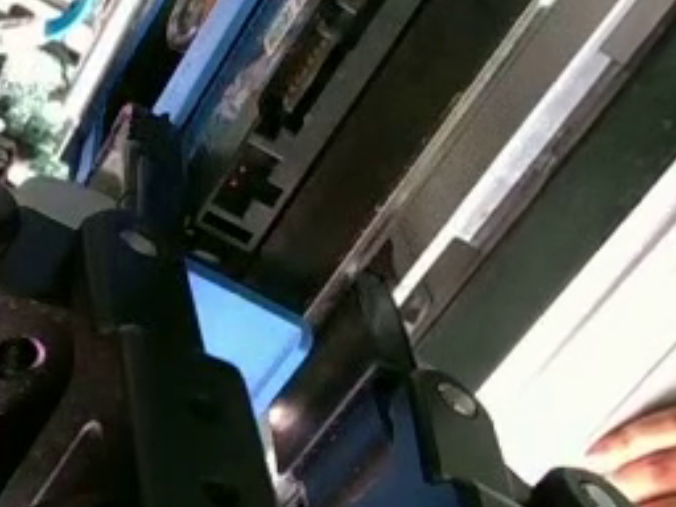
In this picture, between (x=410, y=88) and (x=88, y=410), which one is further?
(x=410, y=88)

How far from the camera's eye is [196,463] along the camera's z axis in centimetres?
8.4

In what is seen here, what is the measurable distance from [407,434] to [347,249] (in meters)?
0.036

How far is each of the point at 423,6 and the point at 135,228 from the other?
5.0cm

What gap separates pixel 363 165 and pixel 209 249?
2.4 centimetres

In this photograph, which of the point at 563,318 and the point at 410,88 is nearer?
the point at 410,88

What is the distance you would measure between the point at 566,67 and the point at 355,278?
8.1 centimetres

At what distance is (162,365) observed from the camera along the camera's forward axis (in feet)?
0.307

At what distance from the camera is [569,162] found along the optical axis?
0.682 feet

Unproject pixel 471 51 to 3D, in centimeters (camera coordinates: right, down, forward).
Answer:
(1.7, -2.7, 14.3)

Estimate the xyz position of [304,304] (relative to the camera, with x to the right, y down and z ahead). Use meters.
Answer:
(-0.005, 0.007, 0.150)

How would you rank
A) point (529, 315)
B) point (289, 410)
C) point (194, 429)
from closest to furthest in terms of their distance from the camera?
1. point (194, 429)
2. point (289, 410)
3. point (529, 315)

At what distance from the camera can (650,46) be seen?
201 millimetres

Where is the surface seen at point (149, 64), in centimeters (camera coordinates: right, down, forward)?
(-3.5, -3.5, 19.4)

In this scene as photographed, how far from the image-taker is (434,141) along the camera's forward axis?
14.8 centimetres

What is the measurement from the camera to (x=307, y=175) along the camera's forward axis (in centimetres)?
14.7

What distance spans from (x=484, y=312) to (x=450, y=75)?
0.087m

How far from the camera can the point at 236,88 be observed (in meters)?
0.150

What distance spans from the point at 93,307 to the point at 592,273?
1.151 feet

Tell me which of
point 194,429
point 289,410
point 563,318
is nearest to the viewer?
point 194,429

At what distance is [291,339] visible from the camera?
0.454 feet

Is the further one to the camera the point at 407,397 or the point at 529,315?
the point at 529,315

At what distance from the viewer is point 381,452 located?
12.3 centimetres
